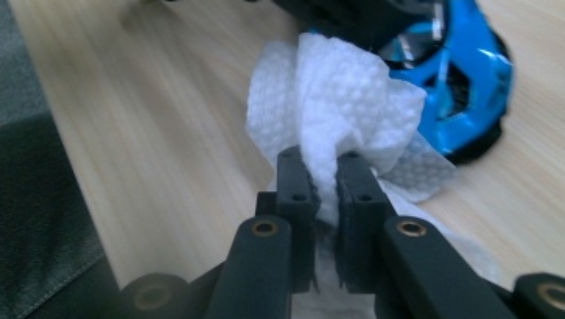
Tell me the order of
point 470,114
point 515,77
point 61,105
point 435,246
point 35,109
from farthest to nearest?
point 35,109 > point 61,105 > point 515,77 > point 470,114 > point 435,246

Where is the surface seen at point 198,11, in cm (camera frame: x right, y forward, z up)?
(-4.4, 17.5, 7.7)

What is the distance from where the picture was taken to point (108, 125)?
0.486 feet

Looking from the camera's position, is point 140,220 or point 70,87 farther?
point 70,87

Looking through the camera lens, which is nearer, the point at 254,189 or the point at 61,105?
the point at 254,189

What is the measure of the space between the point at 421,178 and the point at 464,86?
0.038 metres

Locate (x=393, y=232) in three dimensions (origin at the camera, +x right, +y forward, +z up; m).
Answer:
(0.022, 0.067, -0.014)

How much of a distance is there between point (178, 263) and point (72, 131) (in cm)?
8.1

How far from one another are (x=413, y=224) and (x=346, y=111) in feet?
0.117

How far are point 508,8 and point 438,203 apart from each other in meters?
0.109

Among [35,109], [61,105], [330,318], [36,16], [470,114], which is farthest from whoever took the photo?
[35,109]

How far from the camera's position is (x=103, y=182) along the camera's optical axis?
0.135 m

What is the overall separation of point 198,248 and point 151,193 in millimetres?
30

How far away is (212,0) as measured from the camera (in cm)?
17.8

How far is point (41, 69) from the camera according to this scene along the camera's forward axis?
0.171 meters

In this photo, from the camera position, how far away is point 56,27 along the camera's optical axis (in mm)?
184

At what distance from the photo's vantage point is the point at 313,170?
0.086m

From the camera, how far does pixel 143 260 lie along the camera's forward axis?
118 millimetres

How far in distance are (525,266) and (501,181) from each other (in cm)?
2.8

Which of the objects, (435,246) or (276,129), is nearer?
(435,246)

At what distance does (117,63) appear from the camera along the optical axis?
0.542 ft

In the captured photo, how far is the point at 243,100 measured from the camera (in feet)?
0.474

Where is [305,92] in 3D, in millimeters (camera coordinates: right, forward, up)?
(6, 91, 18)
